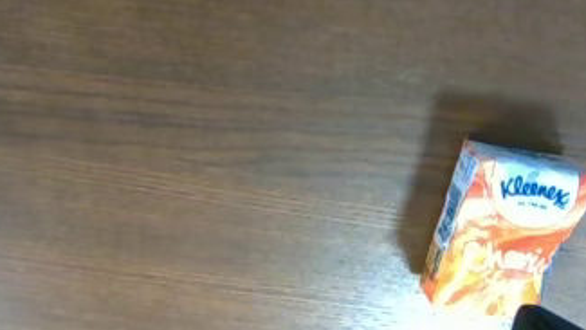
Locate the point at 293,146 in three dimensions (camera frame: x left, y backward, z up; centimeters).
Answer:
(0.1, -26.2, 0.8)

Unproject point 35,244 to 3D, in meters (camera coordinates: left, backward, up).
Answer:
(0.120, -0.262, -0.037)

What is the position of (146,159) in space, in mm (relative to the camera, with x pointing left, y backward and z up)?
(65, -255, 2)

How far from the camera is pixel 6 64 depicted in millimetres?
231

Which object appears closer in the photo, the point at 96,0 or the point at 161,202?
the point at 96,0

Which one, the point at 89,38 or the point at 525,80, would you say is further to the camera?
the point at 525,80

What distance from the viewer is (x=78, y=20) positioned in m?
0.229

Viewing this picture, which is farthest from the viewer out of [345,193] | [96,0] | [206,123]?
[345,193]

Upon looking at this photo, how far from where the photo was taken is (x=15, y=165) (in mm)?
247

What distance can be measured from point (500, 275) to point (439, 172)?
0.166 ft

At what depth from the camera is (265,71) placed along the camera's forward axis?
0.812 feet

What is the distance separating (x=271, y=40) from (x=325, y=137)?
0.163 ft

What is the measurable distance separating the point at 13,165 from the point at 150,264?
0.078 m

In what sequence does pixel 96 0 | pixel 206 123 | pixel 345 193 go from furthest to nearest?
pixel 345 193 → pixel 206 123 → pixel 96 0

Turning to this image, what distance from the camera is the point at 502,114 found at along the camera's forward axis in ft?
0.883

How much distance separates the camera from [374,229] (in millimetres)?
282

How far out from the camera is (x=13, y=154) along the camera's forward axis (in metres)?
0.245

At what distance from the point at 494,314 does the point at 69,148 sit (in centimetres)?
20.3

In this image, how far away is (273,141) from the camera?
25.9 centimetres

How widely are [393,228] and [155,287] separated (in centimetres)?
11.6

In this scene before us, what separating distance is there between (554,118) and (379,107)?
0.261 feet

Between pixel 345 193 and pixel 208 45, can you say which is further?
pixel 345 193

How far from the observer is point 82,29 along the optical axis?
23.0 centimetres
